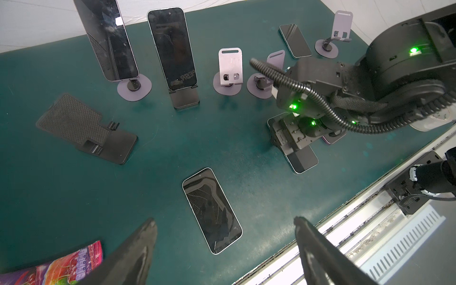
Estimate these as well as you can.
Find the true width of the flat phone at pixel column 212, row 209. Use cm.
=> 7.1 cm or so.
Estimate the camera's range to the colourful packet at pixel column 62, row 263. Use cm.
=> Roughly 26.3 cm.
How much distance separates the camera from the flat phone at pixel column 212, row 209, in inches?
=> The camera is 13.1 in from the flat phone at pixel column 212, row 209.
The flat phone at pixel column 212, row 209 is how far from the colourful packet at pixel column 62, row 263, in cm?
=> Close to 25.7 cm.
